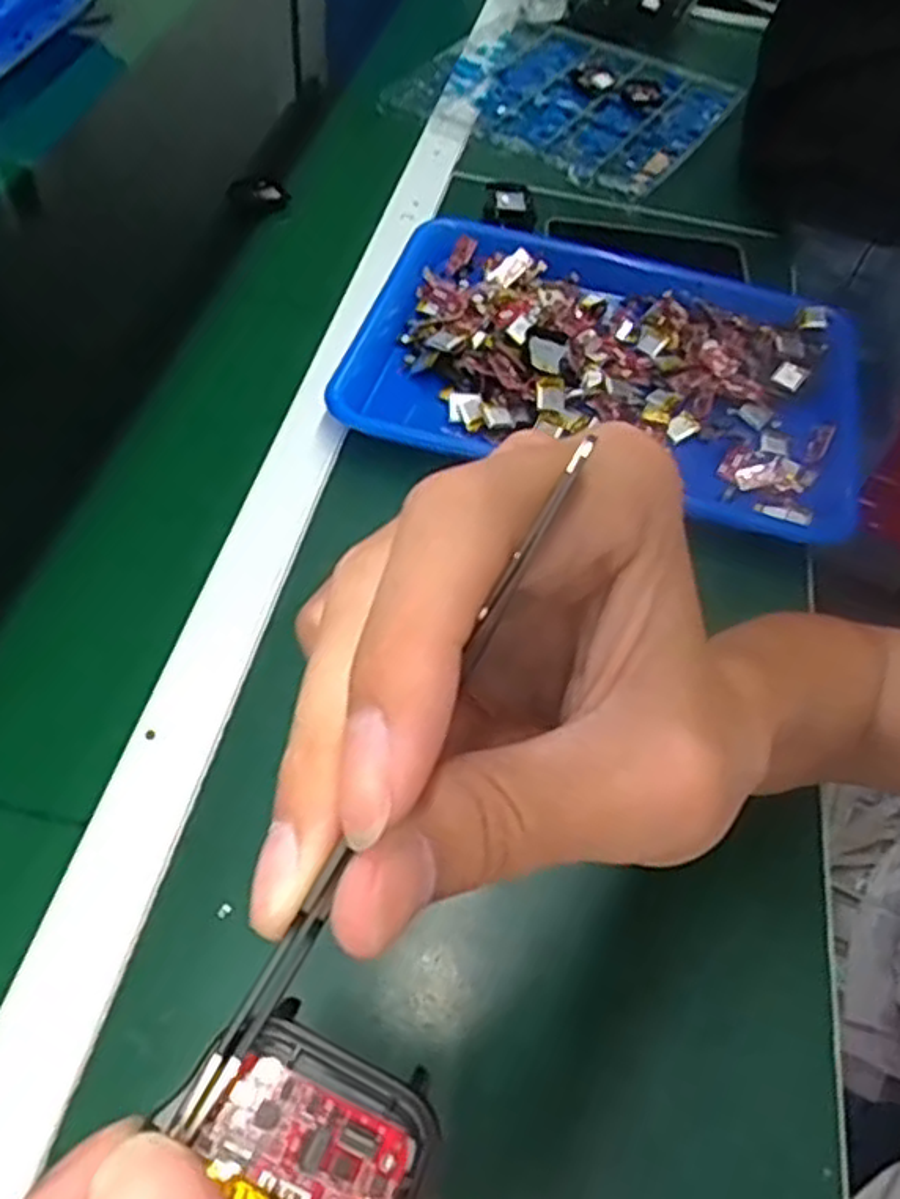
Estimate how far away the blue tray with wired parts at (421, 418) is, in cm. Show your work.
Edges: (365, 316), (863, 441)
Actual span ≈ 35.4 cm
Apparent span = √((863 - 365)² + (441 - 316)²) = 513 px
Focal length ≈ 910 px
Depth = focal length × actual span / apparent span = 910 × 35.4 / 513 = 62.8 cm
